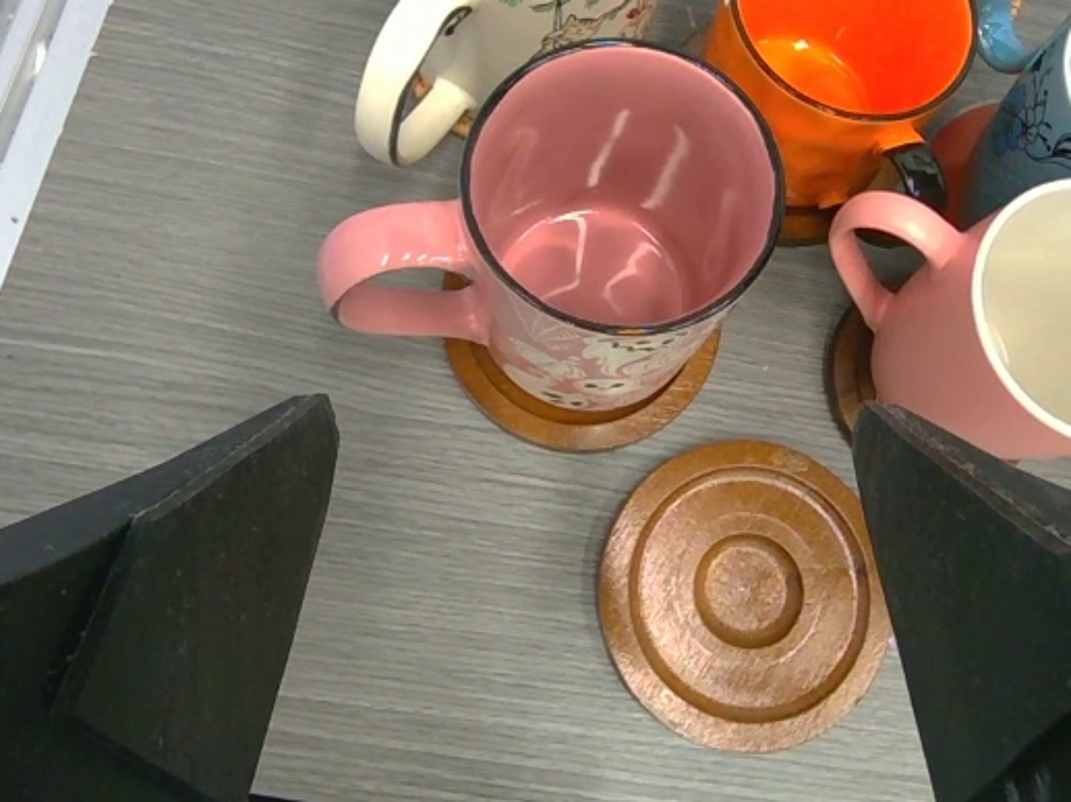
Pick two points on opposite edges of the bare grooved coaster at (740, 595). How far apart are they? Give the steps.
Physical size: about 10.7 cm
Opposite edges: (702, 448), (775, 748)
Apparent size = sqrt((775 - 702)^2 + (748 - 448)^2) = 309 px
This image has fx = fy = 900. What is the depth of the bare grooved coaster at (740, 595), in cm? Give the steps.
Depth = focal length * physical size / apparent size = 900 * 10.7 / 309 = 31.2 cm
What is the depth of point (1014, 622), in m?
0.093
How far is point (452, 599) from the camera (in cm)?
32.2
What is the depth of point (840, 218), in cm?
29.5
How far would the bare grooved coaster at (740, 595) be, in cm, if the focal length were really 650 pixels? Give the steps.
Depth = focal length * physical size / apparent size = 650 * 10.7 / 309 = 22.5 cm
